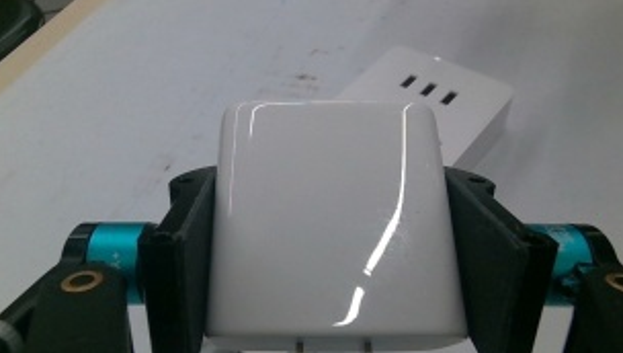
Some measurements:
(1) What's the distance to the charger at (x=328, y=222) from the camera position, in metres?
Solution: 0.090 metres.
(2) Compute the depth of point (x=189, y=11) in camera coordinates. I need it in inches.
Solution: 17.0 inches.
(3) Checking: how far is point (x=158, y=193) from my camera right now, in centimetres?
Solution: 28.6 centimetres.
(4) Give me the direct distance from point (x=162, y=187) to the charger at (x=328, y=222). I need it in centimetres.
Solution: 22.4 centimetres.
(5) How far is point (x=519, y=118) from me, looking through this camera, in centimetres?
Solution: 29.6 centimetres.
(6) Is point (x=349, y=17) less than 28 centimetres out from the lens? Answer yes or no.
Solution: No.
